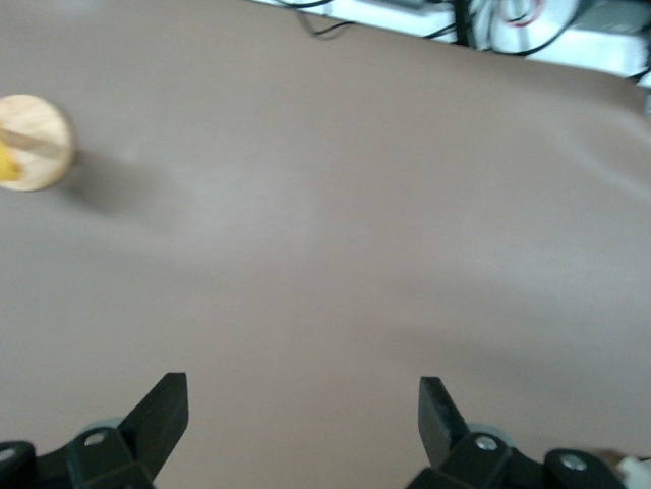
**Question:** How far would I have to move to get from the surface at x=555, y=320 to the surface at x=405, y=83 in a straight line? Give it in centimetres.
**Answer:** 36.6 cm

**Question:** Please tell me the depth of the surface at x=555, y=320 as seen from the camera. Give it in centimetres.
**Answer:** 50.9 cm

**Question:** How far is the surface at x=405, y=83 from where the picture was taken? Give it in centimetres.
**Answer:** 51.3 cm

**Question:** what's the real distance the surface at x=262, y=101 to the surface at x=577, y=416
Give it in centimetres.
**Answer:** 58.5 cm

**Question:** Give me the depth of the surface at x=271, y=374. Give it in centimetres.
**Answer:** 53.3 cm

**Question:** Determine whether the surface at x=561, y=414 is located at a distance greater than 100 cm from the camera. Return a boolean.
**Answer:** False

**Question:** Is the surface at x=262, y=101 out past 100 cm from the camera? Return a boolean.
**Answer:** False

